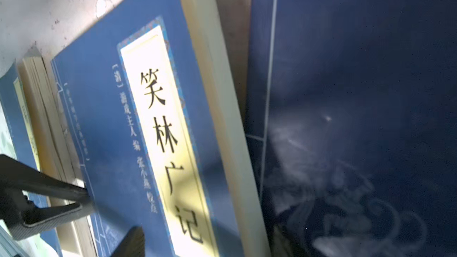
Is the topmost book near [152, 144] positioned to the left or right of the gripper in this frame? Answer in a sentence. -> In the photo, the topmost book near [152, 144] is found to the left of the gripper.
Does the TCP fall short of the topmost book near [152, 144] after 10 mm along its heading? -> yep
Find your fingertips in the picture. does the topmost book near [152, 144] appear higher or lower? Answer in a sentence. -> The topmost book near [152, 144] is higher in the picture.
